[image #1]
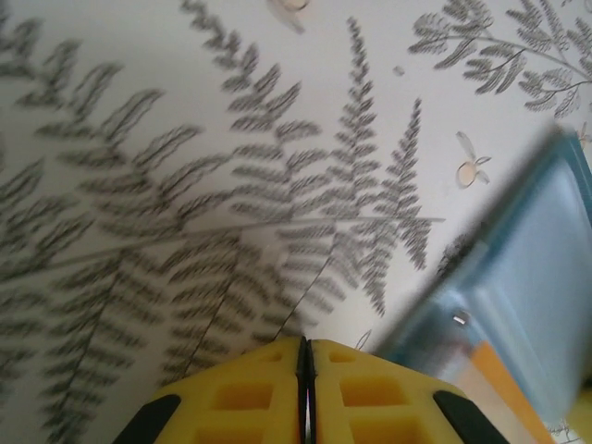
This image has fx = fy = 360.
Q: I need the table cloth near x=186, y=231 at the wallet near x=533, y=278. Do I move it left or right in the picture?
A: Right.
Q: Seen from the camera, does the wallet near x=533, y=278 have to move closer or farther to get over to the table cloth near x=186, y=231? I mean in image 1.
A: Closer.
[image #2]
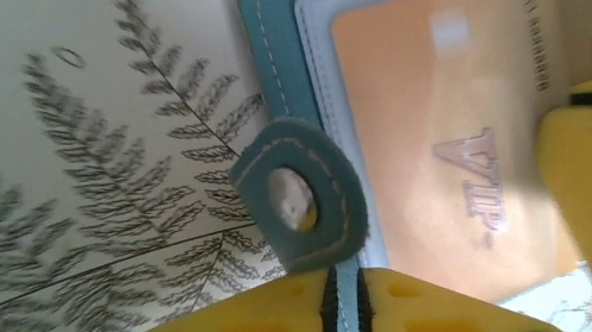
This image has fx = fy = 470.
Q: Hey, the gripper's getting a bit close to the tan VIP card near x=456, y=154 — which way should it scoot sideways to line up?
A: Right.
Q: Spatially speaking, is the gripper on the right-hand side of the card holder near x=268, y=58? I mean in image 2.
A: Yes.
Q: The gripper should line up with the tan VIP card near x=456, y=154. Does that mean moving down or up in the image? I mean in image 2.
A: Up.
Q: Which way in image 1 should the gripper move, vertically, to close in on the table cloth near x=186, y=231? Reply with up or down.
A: Up.
